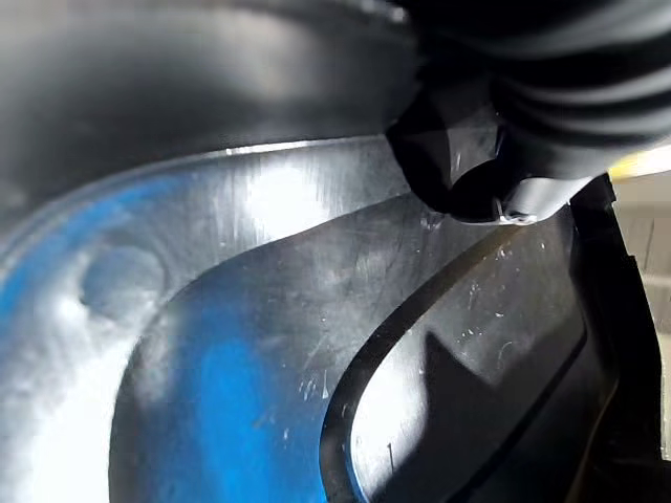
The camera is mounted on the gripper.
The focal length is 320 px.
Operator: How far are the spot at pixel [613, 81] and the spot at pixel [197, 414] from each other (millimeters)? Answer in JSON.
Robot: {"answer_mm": 78}
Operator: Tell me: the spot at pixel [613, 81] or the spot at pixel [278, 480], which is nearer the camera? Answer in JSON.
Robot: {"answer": "spot at pixel [613, 81]"}
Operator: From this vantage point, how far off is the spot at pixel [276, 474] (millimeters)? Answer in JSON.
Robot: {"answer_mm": 64}
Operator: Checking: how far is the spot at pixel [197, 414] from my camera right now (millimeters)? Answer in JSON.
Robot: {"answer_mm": 58}
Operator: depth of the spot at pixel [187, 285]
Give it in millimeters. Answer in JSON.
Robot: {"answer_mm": 59}
